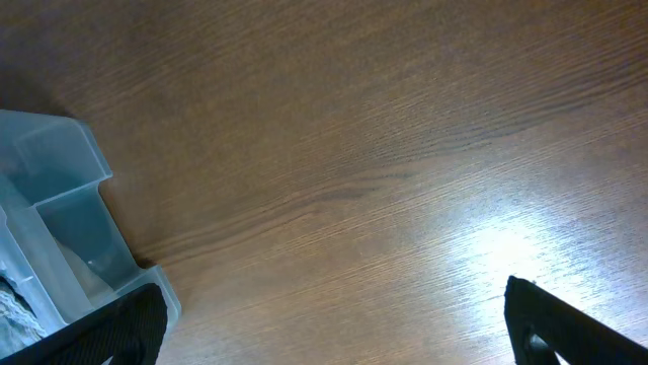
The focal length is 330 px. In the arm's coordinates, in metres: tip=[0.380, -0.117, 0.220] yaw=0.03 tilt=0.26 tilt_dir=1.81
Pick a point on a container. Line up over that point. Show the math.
Container: pixel (71, 288)
Spot straight below the gripper: (335, 176)
Offset right in the image ≈ -0.187 m
Offset up in the image ≈ -0.065 m
Image right, in the arm's axes = (cos(yaw), sin(yaw)) = (cos(0.03), sin(0.03)) = (1.000, 0.030)
Image up, in the arm's axes = (-sin(yaw), cos(yaw)) = (-0.030, 1.000)
Move = offset right × image right + offset up × image up = -0.187 × (1.000, 0.030) + (-0.065) × (-0.030, 1.000) = (-0.185, -0.071) m
New position = tip + move = (0.380, -0.117) + (-0.185, -0.071) = (0.195, -0.188) m
Length of the move = √((-0.185)² + (-0.071)²) = 0.198 m
Lined up to begin with (within 0.02 m)? 0.198 ≥ 0.02, so no
